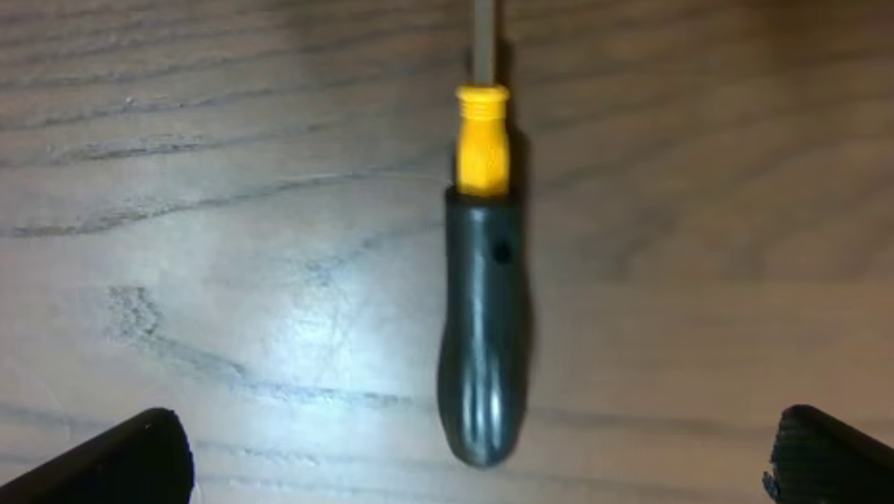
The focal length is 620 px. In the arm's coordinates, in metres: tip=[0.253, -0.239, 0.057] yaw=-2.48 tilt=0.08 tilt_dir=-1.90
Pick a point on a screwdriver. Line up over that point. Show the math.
Screwdriver: pixel (485, 342)
Spot straight below the gripper: (453, 294)
Gap right in the image ≈ 0.008 m
Gap up in the image ≈ -0.011 m
Image right, in the arm's axes = (cos(yaw), sin(yaw)) = (cos(-2.48), sin(-2.48)) = (-0.789, -0.614)
Image up, in the arm's axes = (-sin(yaw), cos(yaw)) = (0.614, -0.789)
Move = gap right · image right + gap up · image up = 0.008 · (-0.789, -0.614) + (-0.011) · (0.614, -0.789) = (-0.013, 0.004) m
New position = tip + move = (0.253, -0.239) + (-0.013, 0.004) = (0.240, -0.235) m
Length of the move = √((-0.013)² + 0.004²) = 0.014 m
Lined up before moving (within 0.02 m)? 0.014 < 0.02, so yes
